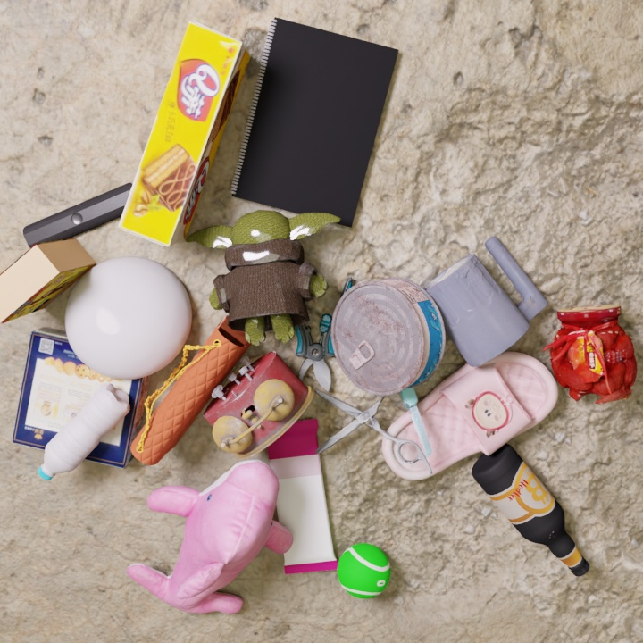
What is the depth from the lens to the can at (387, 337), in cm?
93.0
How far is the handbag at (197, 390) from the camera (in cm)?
95.5
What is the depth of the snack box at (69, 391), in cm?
99.8
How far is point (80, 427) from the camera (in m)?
0.937
